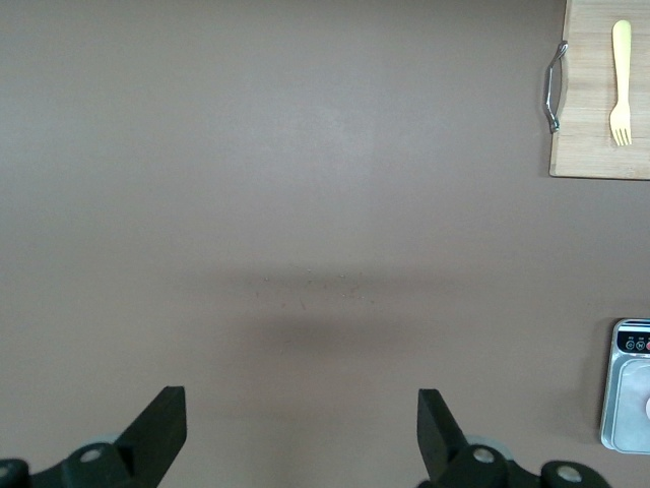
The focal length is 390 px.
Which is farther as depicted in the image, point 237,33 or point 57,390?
point 57,390

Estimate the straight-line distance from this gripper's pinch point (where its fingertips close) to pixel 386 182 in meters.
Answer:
0.435

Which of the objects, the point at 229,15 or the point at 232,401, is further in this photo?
the point at 232,401

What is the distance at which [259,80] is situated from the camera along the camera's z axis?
54.3 centimetres

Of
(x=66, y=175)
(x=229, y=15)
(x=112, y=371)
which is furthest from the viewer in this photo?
(x=112, y=371)

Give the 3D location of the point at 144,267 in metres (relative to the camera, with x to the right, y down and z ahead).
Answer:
(-0.273, 0.029, 0.584)

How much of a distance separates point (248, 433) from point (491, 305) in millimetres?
423

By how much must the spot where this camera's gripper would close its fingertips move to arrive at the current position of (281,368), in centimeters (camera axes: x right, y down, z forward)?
(-6.0, 12.1, 43.7)

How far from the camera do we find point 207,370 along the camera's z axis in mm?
604

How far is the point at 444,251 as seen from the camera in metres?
0.571

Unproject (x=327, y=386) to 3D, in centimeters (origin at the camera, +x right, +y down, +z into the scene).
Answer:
(-0.1, 21.2, 60.3)

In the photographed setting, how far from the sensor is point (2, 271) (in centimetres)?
58.9

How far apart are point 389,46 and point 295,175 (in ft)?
0.713

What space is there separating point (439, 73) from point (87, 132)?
50.2 cm

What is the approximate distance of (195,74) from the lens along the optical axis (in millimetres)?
544

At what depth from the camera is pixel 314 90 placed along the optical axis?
544 millimetres

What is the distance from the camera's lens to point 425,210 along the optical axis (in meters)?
0.564

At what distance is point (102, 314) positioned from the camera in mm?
596

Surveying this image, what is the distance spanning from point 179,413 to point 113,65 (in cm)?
56.4

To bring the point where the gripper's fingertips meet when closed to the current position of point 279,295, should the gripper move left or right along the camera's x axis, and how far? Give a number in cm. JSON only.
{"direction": "left", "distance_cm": 6.1}

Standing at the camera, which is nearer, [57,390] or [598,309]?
[598,309]

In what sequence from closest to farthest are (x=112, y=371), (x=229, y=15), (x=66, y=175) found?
(x=229, y=15), (x=66, y=175), (x=112, y=371)

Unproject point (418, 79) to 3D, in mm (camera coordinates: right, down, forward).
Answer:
(125, -232, 539)

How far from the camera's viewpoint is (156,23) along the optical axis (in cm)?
53.6

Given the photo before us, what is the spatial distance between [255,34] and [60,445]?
700mm

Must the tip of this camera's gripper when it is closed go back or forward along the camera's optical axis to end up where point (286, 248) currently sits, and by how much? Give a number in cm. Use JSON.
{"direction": "forward", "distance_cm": 41.1}

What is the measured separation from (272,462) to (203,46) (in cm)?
63.0
